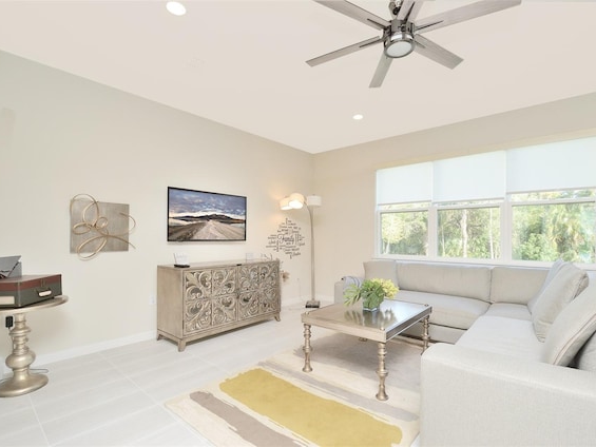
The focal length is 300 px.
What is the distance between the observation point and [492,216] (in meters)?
3.77

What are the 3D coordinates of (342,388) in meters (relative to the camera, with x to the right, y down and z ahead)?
(0.34, 1.24, 2.25)

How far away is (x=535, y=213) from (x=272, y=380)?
137 inches

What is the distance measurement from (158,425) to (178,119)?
3.15 meters

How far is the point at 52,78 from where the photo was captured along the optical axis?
283 cm

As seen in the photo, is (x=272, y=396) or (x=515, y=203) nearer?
(x=272, y=396)

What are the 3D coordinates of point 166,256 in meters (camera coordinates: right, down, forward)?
(-1.54, 0.39, 3.59)

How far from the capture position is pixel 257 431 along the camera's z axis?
5.85 feet

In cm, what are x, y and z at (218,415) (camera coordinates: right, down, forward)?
(-50, 123, 194)

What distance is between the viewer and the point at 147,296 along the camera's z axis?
342cm

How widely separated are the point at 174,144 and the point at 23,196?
150 centimetres

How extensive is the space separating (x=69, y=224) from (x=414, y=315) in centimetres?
325

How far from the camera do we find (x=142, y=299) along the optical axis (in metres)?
3.38

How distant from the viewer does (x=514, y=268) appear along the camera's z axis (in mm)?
3339

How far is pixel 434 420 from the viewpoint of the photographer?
136 centimetres

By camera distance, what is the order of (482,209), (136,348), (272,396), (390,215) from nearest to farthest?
(272,396) < (136,348) < (482,209) < (390,215)

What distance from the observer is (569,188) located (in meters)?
3.24

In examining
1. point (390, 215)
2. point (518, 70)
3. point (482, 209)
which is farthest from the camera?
point (390, 215)

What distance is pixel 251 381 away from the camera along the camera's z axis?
2387mm

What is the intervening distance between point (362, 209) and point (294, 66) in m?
2.75

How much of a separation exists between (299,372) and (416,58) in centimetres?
284

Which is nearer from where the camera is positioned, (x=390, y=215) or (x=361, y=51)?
(x=361, y=51)

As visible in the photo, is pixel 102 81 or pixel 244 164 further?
pixel 244 164
